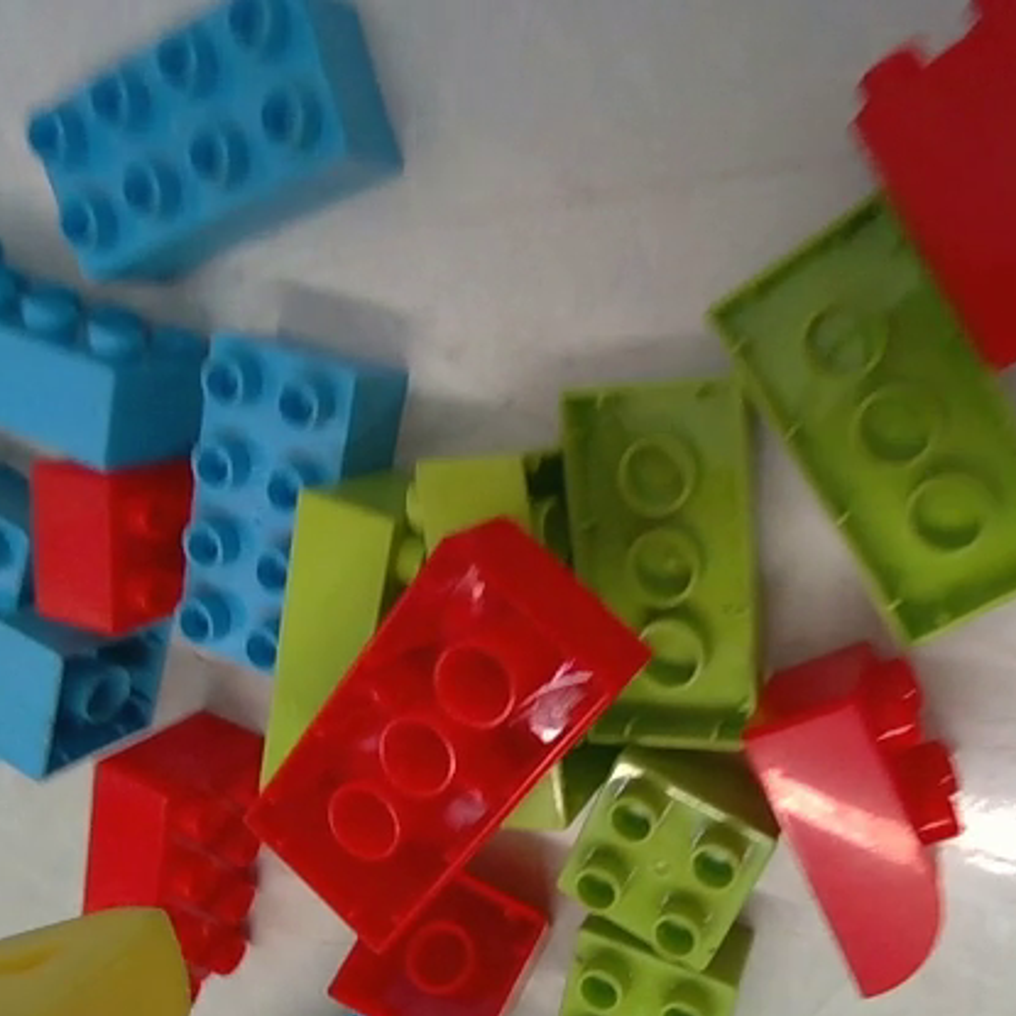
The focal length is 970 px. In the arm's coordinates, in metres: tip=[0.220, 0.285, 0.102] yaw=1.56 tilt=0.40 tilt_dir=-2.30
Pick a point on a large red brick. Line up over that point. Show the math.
Large red brick: at (439, 725)
Spot straight below the gripper: (737, 737)
Offset right in the image ≈ -0.039 m
Offset up in the image ≈ 0.007 m
Image right, in the arm's axes = (cos(yaw), sin(yaw)) = (cos(1.56), sin(1.56)) = (0.011, 1.000)
Image up, in the arm's axes = (-sin(yaw), cos(yaw)) = (-1.000, 0.011)
Move = offset right * image right + offset up * image up = -0.039 * (0.011, 1.000) + 0.007 * (-1.000, 0.011) = (-0.007, -0.039) m
Target = tip + move = (0.220, 0.285) + (-0.007, -0.039) = (0.213, 0.246) m
Distance to move = sqrt((-0.007)^2 + (-0.039)^2) = 0.040 m
Lined up to begin with (within 0.02 m)? 0.040 >= 0.02, so no
